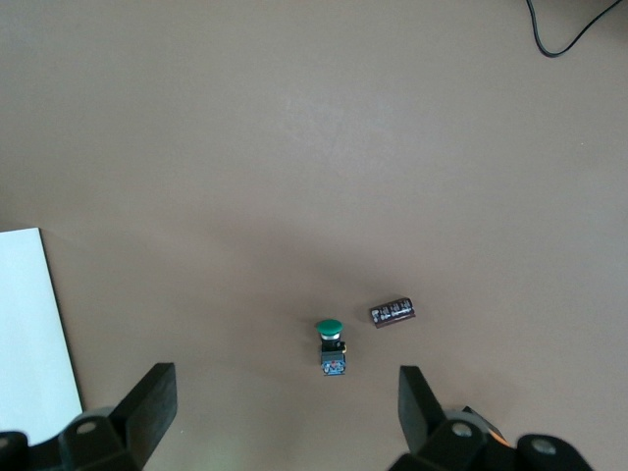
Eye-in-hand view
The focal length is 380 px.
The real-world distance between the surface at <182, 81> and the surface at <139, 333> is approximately thirty-nine centimetres.
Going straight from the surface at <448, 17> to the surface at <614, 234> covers thirty-nine centimetres.
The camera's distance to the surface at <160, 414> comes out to fourteen centimetres.
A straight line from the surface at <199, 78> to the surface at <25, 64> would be twenty-six centimetres long.
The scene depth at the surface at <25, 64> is fifty-five centimetres.
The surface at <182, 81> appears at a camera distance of fifty-four centimetres.
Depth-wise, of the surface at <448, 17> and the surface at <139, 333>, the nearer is the surface at <448, 17>.
